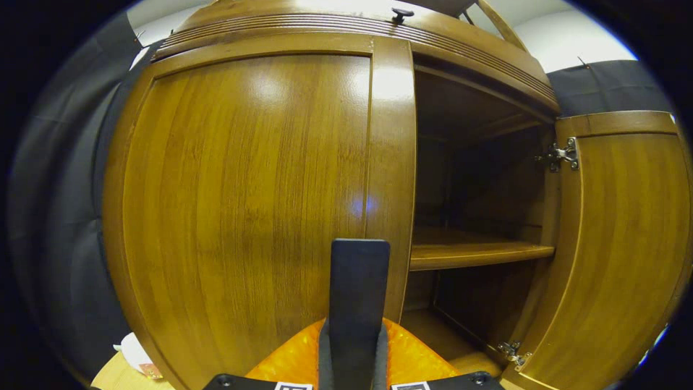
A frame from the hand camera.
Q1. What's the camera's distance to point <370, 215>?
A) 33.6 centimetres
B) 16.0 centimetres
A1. B)

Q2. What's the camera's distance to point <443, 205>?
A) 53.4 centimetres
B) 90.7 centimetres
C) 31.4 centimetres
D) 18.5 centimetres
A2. A)

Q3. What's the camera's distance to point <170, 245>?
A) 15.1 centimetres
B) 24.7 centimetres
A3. A)

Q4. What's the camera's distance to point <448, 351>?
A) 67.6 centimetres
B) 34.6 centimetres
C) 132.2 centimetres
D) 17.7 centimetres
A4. B)

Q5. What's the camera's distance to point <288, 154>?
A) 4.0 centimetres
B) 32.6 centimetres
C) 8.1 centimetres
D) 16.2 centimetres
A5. D)

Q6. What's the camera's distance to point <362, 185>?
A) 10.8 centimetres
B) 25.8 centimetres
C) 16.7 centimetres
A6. C)

